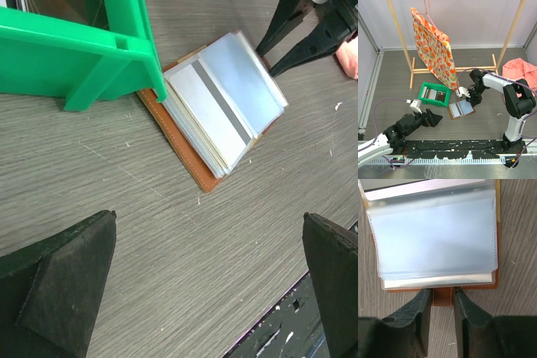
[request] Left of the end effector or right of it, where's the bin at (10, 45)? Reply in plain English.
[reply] Pretty sure it's left.
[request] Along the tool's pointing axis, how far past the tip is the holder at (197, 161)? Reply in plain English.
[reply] About 100 millimeters.
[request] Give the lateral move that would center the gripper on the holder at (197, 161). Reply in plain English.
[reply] It comes to 11 millimeters to the left.
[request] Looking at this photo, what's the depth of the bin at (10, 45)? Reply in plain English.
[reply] 138 millimeters from the camera.
